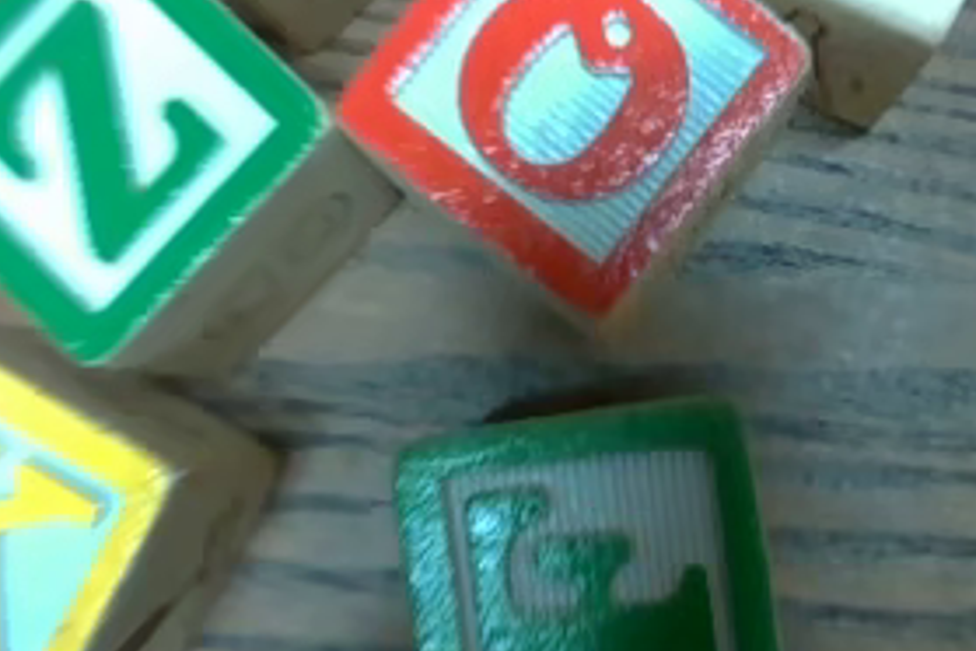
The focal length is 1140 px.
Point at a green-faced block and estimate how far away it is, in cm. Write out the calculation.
Location: (582, 537)
Edges: (418, 626), (767, 569)
Span in pixels = √((767 - 418)² + (626 - 569)²) = 354 px
Real span ≈ 2.9 cm
Depth = focal length · real span / span in pixels = 1140 · 2.9 / 354 = 9.3 cm
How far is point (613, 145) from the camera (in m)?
0.093
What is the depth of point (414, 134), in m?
0.094
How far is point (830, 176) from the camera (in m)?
0.123
